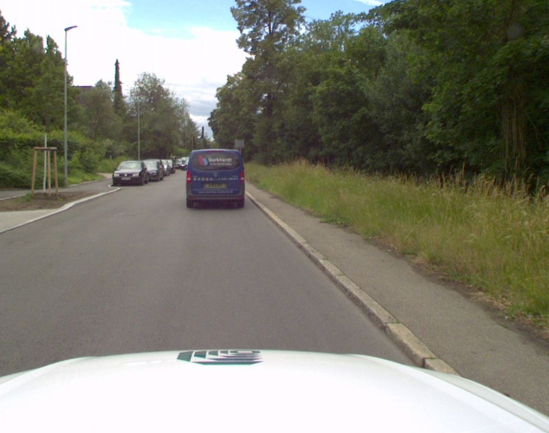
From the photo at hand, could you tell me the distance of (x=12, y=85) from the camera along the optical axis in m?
41.3

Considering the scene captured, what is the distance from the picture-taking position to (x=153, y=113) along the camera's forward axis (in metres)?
65.2

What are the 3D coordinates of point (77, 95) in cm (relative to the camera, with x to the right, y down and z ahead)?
(-1759, -1051, 4218)

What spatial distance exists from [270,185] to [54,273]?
17.7m

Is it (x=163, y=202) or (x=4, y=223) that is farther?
(x=163, y=202)

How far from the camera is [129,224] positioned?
11865 mm

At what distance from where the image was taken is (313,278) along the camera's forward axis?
6.76m

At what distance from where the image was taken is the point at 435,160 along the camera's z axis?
80.5ft

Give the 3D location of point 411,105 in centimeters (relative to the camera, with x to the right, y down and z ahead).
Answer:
(609, -509, 2373)

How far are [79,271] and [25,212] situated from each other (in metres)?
7.86

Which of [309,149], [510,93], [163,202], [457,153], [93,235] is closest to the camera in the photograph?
[93,235]

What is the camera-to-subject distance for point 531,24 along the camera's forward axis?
1518 cm

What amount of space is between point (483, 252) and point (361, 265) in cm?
149

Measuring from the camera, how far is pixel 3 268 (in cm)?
698

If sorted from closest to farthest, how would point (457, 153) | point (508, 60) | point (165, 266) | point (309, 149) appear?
1. point (165, 266)
2. point (508, 60)
3. point (457, 153)
4. point (309, 149)

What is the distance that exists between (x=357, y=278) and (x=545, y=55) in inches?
437

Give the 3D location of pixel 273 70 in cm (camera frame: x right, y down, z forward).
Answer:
(-24, -1271, 4382)

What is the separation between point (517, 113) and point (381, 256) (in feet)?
32.0

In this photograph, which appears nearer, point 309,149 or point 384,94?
point 384,94

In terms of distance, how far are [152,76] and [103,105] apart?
22.6 meters

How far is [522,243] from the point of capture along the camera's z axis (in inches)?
223

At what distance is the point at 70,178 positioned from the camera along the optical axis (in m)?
26.3

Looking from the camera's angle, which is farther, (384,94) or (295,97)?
(295,97)
